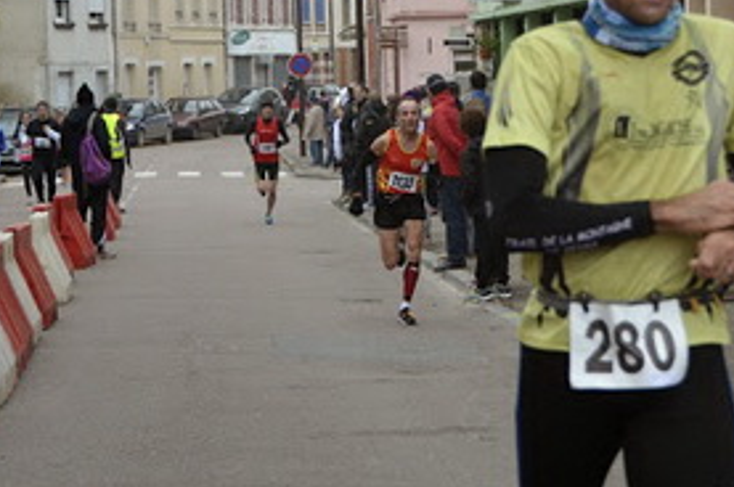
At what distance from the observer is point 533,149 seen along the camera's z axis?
418 centimetres

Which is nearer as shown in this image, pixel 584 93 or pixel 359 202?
pixel 584 93

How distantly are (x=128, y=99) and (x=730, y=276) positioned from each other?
68628 mm

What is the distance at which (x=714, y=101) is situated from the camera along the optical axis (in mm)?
4312

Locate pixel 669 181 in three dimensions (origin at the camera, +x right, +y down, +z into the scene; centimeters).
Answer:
(64, -13, 426)

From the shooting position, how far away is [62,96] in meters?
72.9

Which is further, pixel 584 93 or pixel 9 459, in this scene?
pixel 9 459

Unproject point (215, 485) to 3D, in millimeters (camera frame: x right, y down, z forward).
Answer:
(-663, 1064, 8928)

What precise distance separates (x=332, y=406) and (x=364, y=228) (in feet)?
55.6

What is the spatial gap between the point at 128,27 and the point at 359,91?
39895 millimetres

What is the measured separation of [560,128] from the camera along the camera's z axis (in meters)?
4.25

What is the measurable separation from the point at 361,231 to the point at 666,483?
23.6 metres

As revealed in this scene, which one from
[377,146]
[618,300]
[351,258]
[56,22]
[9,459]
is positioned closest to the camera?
[618,300]

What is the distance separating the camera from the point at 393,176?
51.9 ft

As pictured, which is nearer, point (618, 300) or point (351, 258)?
point (618, 300)

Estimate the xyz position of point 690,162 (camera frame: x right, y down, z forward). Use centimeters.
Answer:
(68, -17, 427)

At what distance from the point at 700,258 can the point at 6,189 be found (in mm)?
40435

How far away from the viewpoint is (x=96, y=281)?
20.1 m

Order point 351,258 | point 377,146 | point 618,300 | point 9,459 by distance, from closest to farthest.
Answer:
point 618,300 < point 9,459 < point 377,146 < point 351,258

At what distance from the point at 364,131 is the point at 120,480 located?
17950mm

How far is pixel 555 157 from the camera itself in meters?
4.26

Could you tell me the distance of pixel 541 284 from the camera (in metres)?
4.32

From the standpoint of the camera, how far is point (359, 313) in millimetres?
16678
